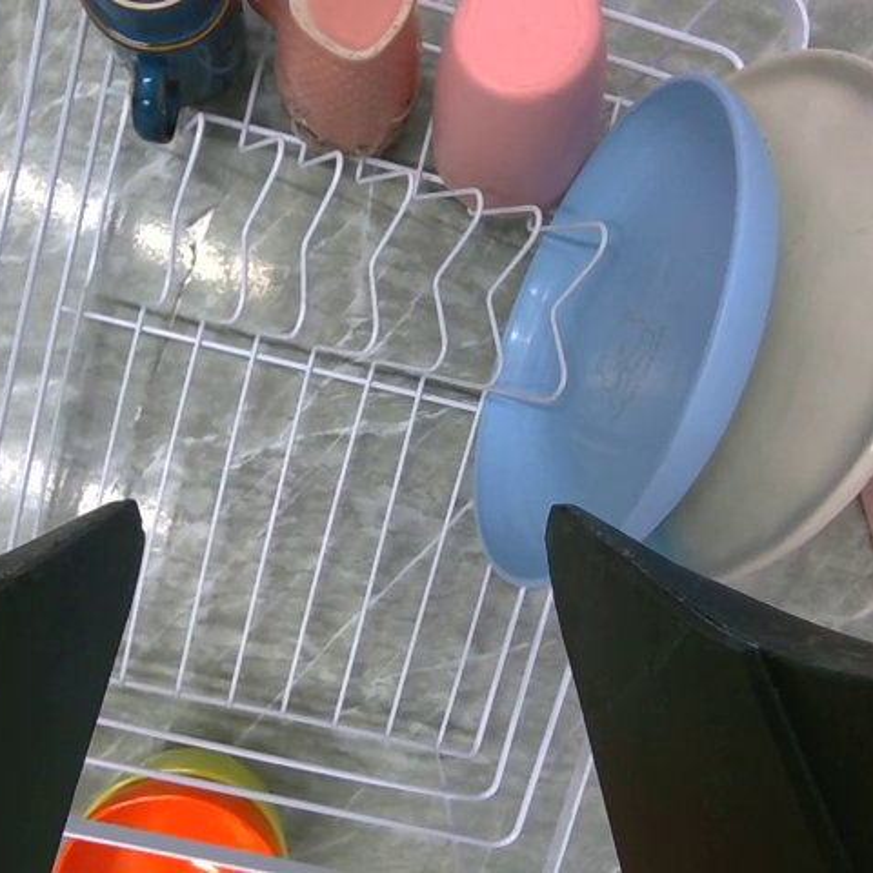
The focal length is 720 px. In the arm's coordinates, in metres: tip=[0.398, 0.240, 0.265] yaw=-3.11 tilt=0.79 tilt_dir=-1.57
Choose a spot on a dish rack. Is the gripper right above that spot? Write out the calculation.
Dish rack: at (224, 455)
Going straight down, the gripper lands at: (348, 426)
Error right in the image ~ -0.070 m
Error up in the image ~ -0.017 m
Image right, in the arm's axes = (cos(yaw), sin(yaw)) = (cos(-3.11), sin(-3.11)) = (-1.000, -0.032)
Image up, in the arm's axes = (-sin(yaw), cos(yaw)) = (0.032, -1.000)
Move = error right * image right + error up * image up = -0.070 * (-1.000, -0.032) + (-0.017) * (0.032, -1.000) = (0.069, 0.019) m
New position = tip + move = (0.398, 0.240) + (0.069, 0.019) = (0.467, 0.259) m
Distance to move = sqrt(0.069**2 + 0.019**2) = 0.072 m
Lined up (within 0.02 m)? 0.072 >= 0.02, so no
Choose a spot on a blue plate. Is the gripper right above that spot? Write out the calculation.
Blue plate: at (624, 346)
Going straight down, the gripper lands at: (348, 426)
Error right in the image ~ 0.111 m
Error up in the image ~ 0.041 m
Image right, in the arm's axes = (cos(yaw), sin(yaw)) = (cos(-3.11), sin(-3.11)) = (-1.000, -0.032)
Image up, in the arm's axes = (-sin(yaw), cos(yaw)) = (0.032, -1.000)
Move = error right * image right + error up * image up = 0.111 * (-1.000, -0.032) + 0.041 * (0.032, -1.000) = (-0.110, -0.045) m
New position = tip + move = (0.398, 0.240) + (-0.110, -0.045) = (0.288, 0.195) m
Distance to move = sqrt((-0.110)**2 + (-0.045)**2) = 0.119 m
Lined up (within 0.02 m)? 0.119 >= 0.02, so no
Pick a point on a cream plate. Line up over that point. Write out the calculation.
Cream plate: at (842, 328)
Going straight down, the gripper lands at: (348, 426)
Error right in the image ~ 0.150 m
Error up in the image ~ 0.043 m
Image right, in the arm's axes = (cos(yaw), sin(yaw)) = (cos(-3.11), sin(-3.11)) = (-1.000, -0.032)
Image up, in the arm's axes = (-sin(yaw), cos(yaw)) = (0.032, -1.000)
Move = error right * image right + error up * image up = 0.150 * (-1.000, -0.032) + 0.043 * (0.032, -1.000) = (-0.149, -0.048) m
New position = tip + move = (0.398, 0.240) + (-0.149, -0.048) = (0.249, 0.192) m
Distance to move = sqrt((-0.149)**2 + (-0.048)**2) = 0.157 m
Lined up before moving (within 0.02 m)? 0.157 >= 0.02, so no
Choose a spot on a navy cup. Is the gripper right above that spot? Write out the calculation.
Navy cup: at (160, 46)
Going straight down, the gripper lands at: (348, 426)
Error right in the image ~ -0.076 m
Error up in the image ~ 0.163 m
Image right, in the arm's axes = (cos(yaw), sin(yaw)) = (cos(-3.11), sin(-3.11)) = (-1.000, -0.032)
Image up, in the arm's axes = (-sin(yaw), cos(yaw)) = (0.032, -1.000)
Move = error right * image right + error up * image up = -0.076 * (-1.000, -0.032) + 0.163 * (0.032, -1.000) = (0.081, -0.161) m
New position = tip + move = (0.398, 0.240) + (0.081, -0.161) = (0.479, 0.079) m
Distance to move = sqrt(0.081**2 + (-0.161)**2) = 0.180 m
Lined up (within 0.02 m)? 0.180 >= 0.02, so no
